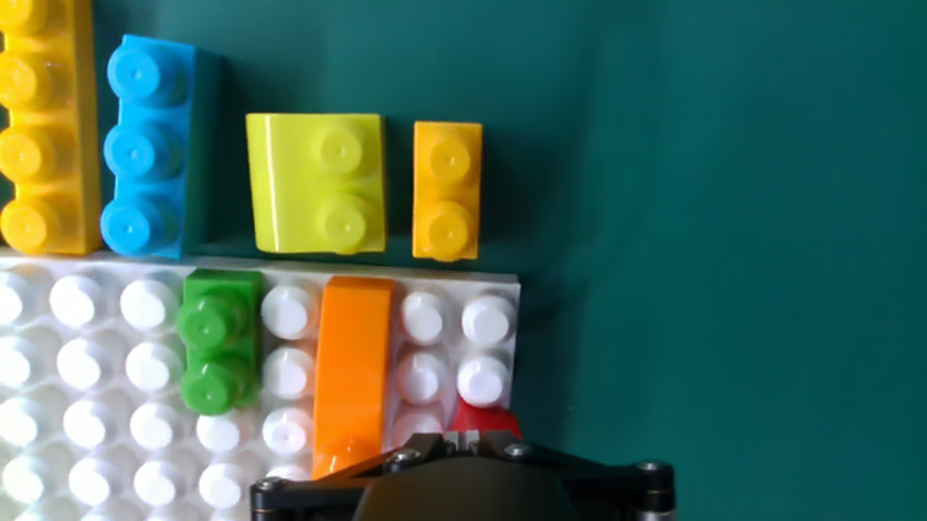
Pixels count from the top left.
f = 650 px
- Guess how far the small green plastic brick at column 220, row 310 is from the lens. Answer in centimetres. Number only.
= 29.4
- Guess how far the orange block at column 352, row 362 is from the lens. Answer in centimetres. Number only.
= 30.6
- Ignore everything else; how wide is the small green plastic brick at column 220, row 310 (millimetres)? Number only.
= 36
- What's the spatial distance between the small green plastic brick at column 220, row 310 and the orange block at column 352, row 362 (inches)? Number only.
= 2.5
